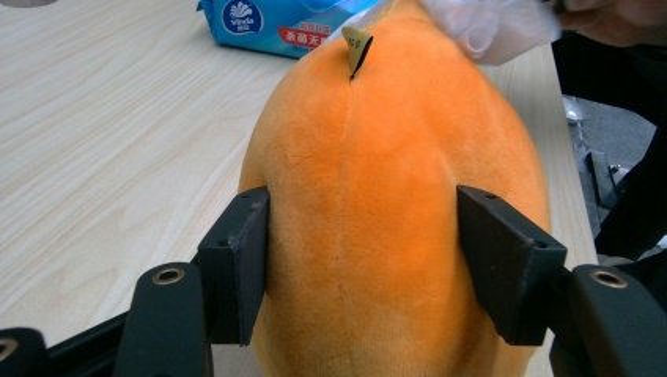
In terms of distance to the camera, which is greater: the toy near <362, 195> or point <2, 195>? Point <2, 195>.
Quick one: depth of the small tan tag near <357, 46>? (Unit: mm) 95 millimetres.
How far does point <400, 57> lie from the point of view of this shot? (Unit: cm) 10 centimetres.
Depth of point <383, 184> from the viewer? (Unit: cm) 8 centimetres.
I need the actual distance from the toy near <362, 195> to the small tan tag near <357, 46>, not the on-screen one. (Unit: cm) 4 centimetres.
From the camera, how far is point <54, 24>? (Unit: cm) 31 centimetres.
